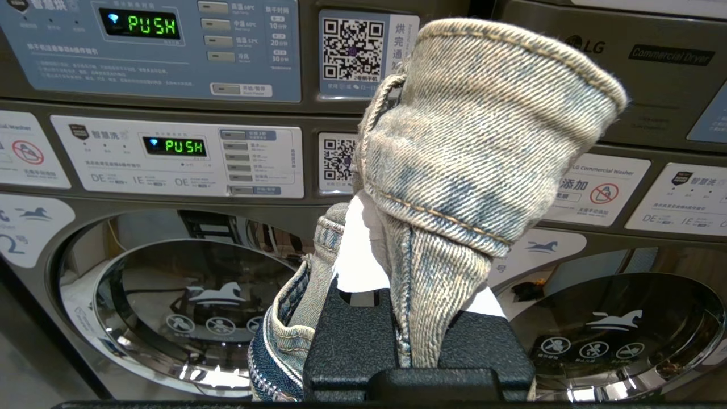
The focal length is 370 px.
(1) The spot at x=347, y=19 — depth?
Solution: 35.8 cm.
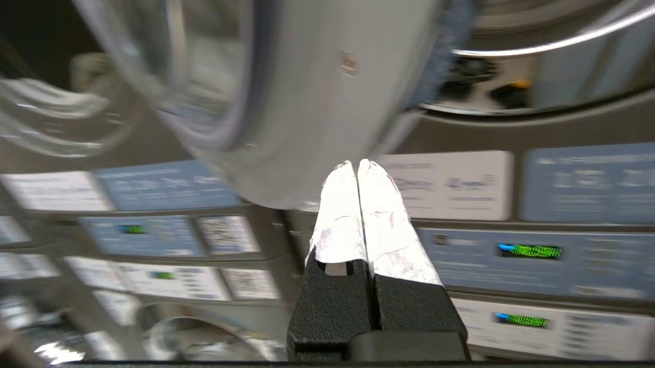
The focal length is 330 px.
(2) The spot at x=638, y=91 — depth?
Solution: 29.0 cm.
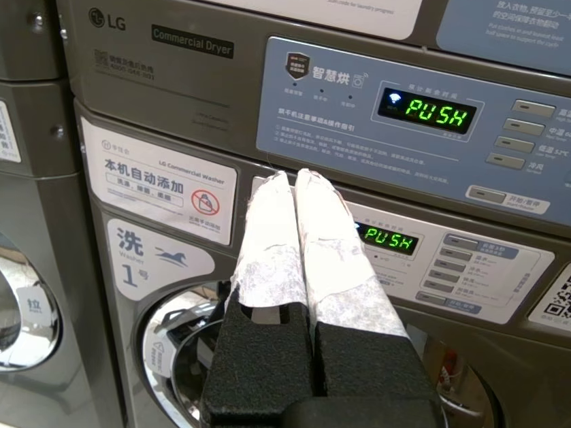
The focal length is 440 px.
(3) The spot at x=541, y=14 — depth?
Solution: 29.0 cm.
